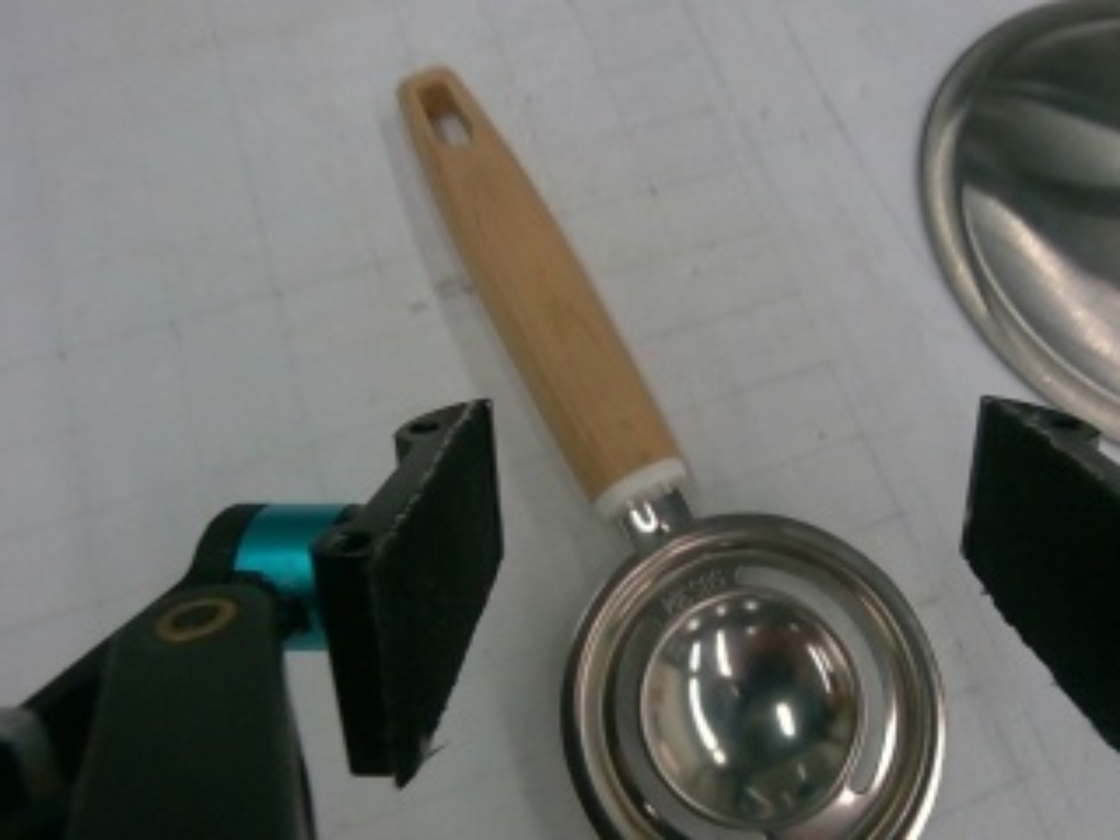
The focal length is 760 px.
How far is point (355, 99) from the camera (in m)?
0.198
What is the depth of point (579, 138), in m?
0.198
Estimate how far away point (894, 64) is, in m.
0.213
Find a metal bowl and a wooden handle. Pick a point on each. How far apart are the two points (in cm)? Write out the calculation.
Metal bowl: pixel (754, 691), depth ≈ 14.5 cm
Wooden handle: pixel (537, 295), depth ≈ 16.3 cm
Difference in the image plane ≈ 9.0 cm
Depth difference = 16.3 − 14.5 = 1.8 cm
Total distance = √(difference in the image plane² + depth difference²) = √(9.0² + 1.8²) = 9.2 cm
